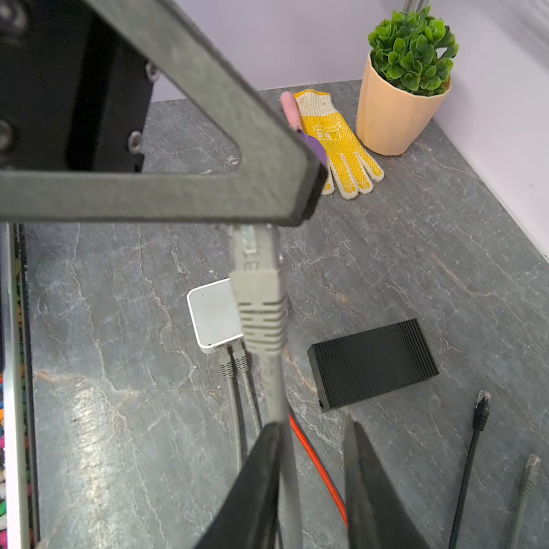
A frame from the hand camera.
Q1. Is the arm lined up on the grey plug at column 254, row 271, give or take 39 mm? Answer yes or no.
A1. No.

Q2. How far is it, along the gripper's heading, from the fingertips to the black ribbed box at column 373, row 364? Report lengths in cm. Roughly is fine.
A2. 20 cm.

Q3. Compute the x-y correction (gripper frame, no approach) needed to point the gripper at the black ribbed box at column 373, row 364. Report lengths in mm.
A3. Right 74 mm, down 165 mm.

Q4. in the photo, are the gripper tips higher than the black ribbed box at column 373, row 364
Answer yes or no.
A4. No.

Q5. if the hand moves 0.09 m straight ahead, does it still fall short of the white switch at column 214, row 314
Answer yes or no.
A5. Yes.

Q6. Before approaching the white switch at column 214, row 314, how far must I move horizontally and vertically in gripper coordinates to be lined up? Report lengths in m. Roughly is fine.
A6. Left 0.11 m, down 0.12 m.

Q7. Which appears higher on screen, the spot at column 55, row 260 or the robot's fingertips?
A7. The spot at column 55, row 260.

